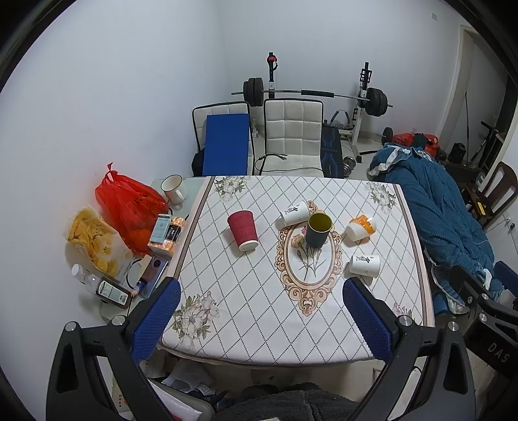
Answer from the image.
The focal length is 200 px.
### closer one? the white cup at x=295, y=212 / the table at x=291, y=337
the table

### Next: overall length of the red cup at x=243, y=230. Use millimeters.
133 millimeters

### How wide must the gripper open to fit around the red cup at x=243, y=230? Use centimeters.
7.5 centimeters

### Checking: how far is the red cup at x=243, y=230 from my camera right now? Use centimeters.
61.2 centimeters

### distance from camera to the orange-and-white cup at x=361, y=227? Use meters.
0.585 meters

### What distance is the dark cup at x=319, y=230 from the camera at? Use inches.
23.3 inches

